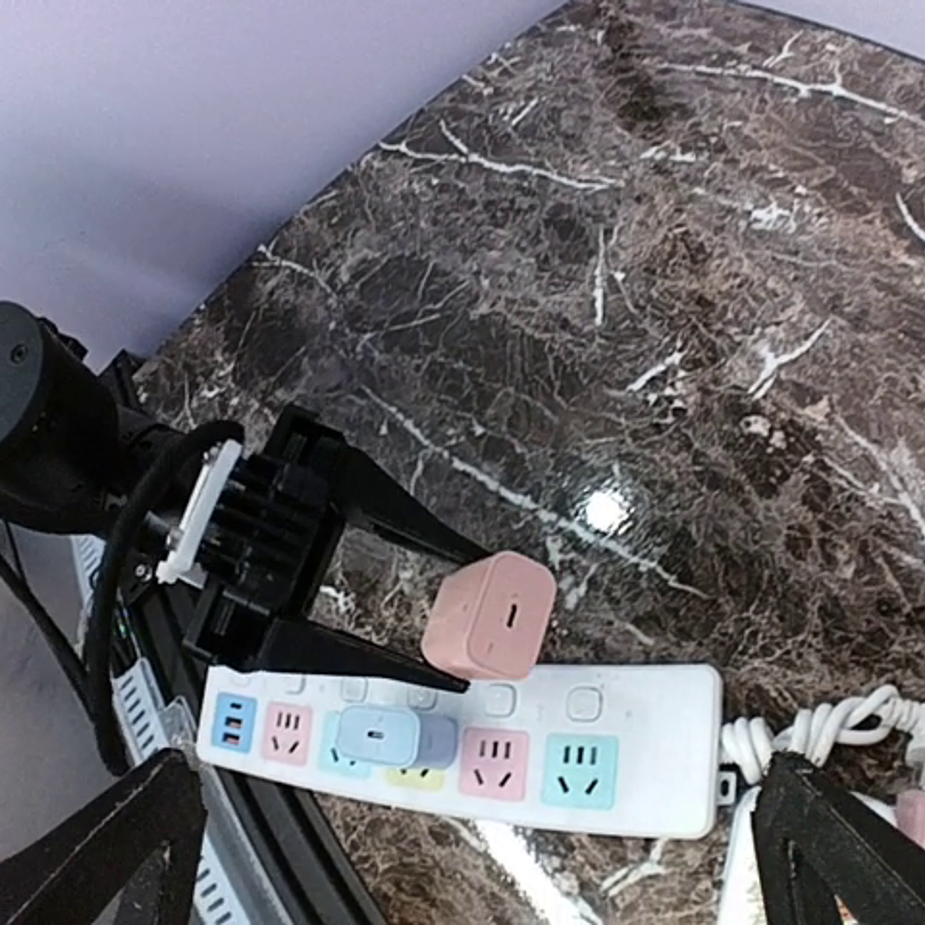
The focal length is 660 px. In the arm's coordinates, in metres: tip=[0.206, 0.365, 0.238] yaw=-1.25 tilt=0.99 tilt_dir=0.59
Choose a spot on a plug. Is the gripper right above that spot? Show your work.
Plug: pixel (490, 611)
Spot straight below the gripper: (658, 783)
Offset right in the picture ~ -0.037 m
Offset up in the picture ~ 0.059 m
Picture right, in the arm's axes = (cos(yaw), sin(yaw)) = (cos(-1.25), sin(-1.25)) = (0.315, -0.949)
Picture up, in the arm's axes = (-sin(yaw), cos(yaw)) = (0.949, 0.315)
Move = offset right * picture right + offset up * picture up = -0.037 * (0.315, -0.949) + 0.059 * (0.949, 0.315) = (0.044, 0.054) m
New position = tip + move = (0.206, 0.365) + (0.044, 0.054) = (0.250, 0.419) m
Length of the move = sqrt(0.044**2 + 0.054**2) = 0.070 m
Lined up (within 0.02 m)? 0.070 >= 0.02, so no
